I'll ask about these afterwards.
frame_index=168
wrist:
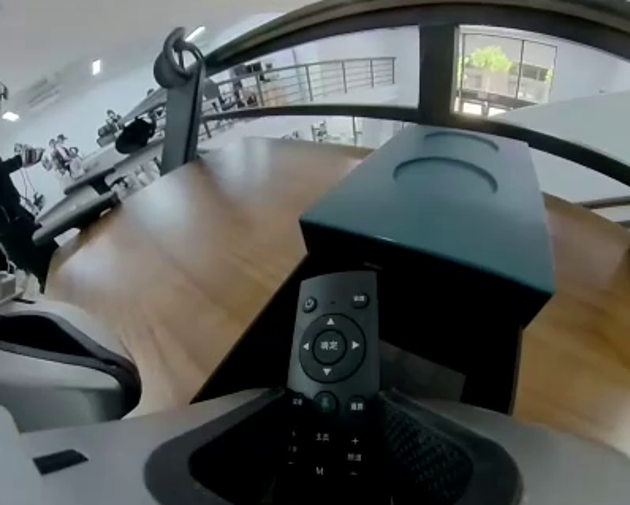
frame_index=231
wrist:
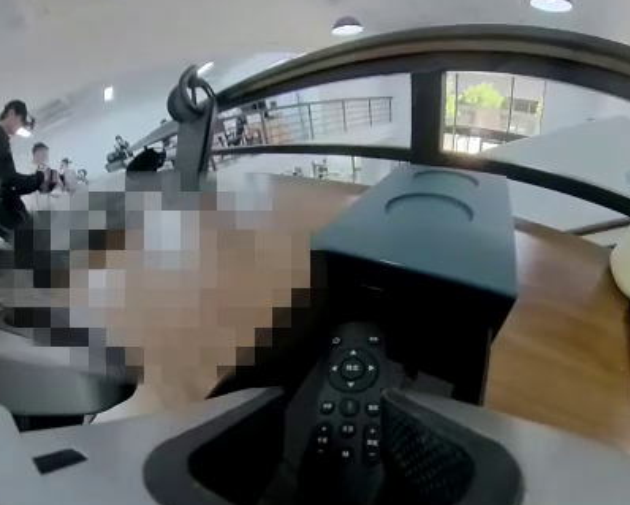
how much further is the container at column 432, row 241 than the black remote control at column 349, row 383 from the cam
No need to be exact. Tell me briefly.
That's about 3 cm.

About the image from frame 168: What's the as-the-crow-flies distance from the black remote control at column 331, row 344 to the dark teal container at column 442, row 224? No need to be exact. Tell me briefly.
My estimate is 9 cm.

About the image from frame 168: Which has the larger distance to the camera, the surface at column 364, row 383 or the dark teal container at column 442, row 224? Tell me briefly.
The dark teal container at column 442, row 224.

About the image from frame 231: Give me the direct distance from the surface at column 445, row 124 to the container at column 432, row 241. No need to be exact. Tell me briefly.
Approximately 38 cm.

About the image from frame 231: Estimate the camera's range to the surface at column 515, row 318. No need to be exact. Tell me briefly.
Depth: 17 cm.

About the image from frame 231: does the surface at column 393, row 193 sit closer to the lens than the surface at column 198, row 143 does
Yes

